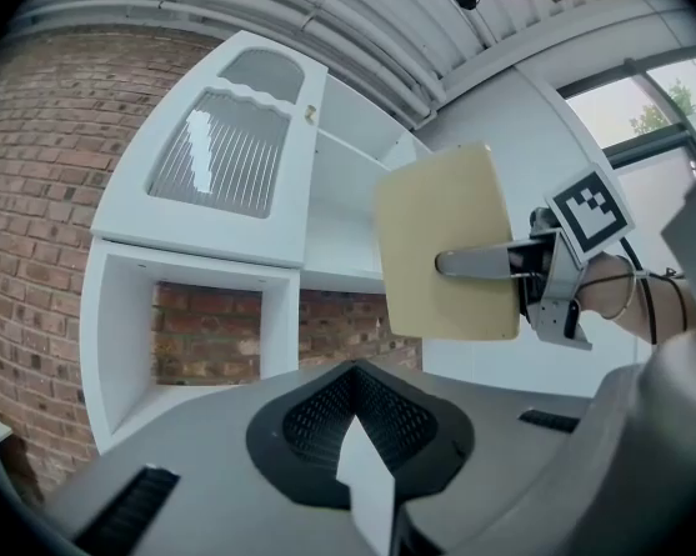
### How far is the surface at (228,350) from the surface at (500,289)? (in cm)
59 centimeters

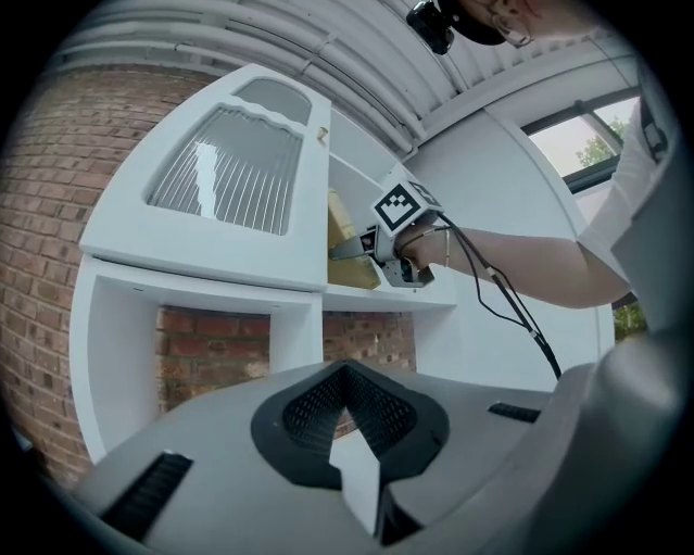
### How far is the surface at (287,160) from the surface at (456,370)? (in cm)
94 centimeters

